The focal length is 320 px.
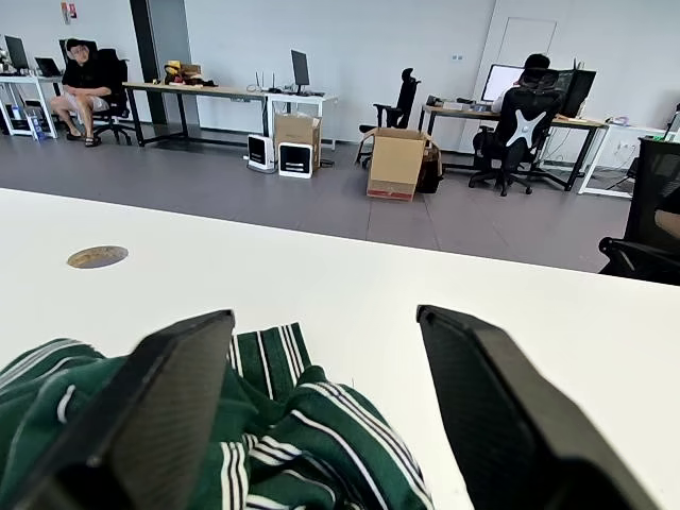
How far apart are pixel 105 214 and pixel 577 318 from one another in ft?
1.937

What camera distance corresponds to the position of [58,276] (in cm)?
32.3

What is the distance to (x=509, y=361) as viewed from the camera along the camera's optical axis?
0.212 feet

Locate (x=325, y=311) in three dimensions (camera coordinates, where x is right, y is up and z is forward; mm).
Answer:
(-13, -34, 307)

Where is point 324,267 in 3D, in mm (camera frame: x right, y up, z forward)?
(-17, 10, 374)

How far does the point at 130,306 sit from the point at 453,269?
348 mm

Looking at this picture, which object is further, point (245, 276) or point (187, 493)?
point (245, 276)

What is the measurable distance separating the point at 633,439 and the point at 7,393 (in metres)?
0.393

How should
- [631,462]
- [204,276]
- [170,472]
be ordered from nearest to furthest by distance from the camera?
[170,472] < [631,462] < [204,276]

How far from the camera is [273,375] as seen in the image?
229 mm

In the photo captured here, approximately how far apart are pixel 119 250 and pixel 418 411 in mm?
361

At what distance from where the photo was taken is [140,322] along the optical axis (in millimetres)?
280

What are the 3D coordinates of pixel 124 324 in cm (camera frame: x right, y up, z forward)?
(-18.3, -4.2, 27.6)

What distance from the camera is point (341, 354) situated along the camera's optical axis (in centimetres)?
26.3

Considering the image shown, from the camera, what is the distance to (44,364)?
0.203 meters

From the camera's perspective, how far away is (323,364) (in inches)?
9.87

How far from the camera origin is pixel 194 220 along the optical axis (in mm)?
445

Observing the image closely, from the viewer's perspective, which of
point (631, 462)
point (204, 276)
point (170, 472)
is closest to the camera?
point (170, 472)

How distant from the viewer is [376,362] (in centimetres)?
25.9

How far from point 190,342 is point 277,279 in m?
0.274

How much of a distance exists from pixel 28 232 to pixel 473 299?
1.748 ft

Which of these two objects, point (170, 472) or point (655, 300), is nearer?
point (170, 472)

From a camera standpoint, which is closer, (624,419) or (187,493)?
(187,493)
